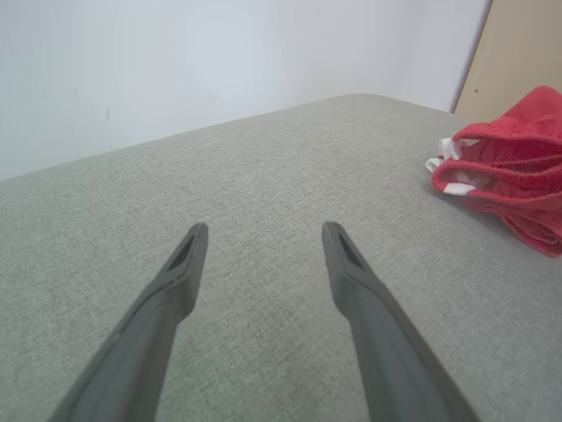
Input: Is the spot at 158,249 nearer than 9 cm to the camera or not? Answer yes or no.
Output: no
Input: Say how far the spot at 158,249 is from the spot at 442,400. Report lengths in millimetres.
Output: Roughly 164 mm.
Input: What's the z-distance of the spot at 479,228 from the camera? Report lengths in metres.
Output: Looks like 0.222 m.
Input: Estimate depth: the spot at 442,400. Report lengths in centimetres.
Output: It's roughly 5.4 cm from the lens.
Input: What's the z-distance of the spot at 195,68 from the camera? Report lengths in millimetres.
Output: Close to 503 mm.
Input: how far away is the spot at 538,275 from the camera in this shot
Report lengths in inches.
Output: It's about 7.5 in away.
